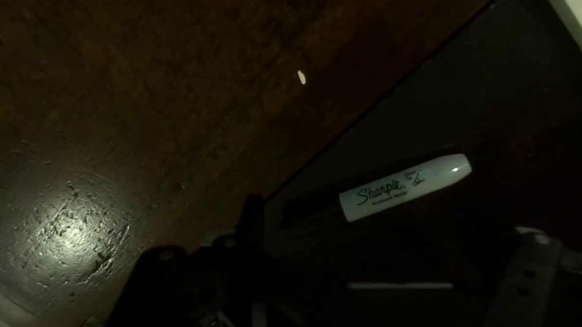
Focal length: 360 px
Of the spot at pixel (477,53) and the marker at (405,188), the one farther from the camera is the marker at (405,188).
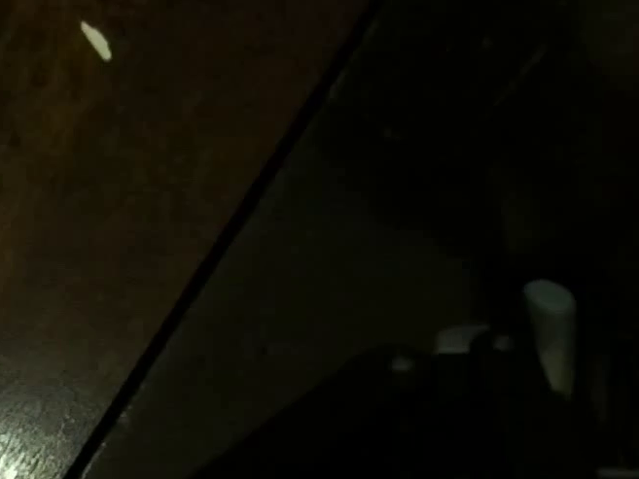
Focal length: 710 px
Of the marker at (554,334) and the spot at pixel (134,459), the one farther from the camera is the spot at pixel (134,459).
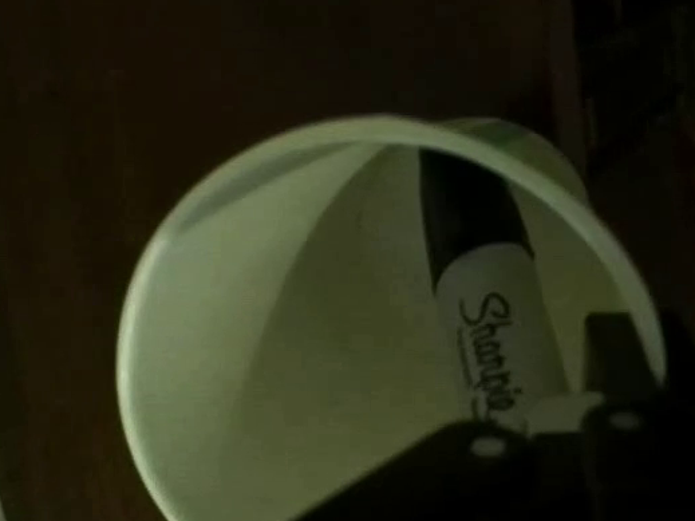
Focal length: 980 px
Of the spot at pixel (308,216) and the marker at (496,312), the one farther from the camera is the spot at pixel (308,216).
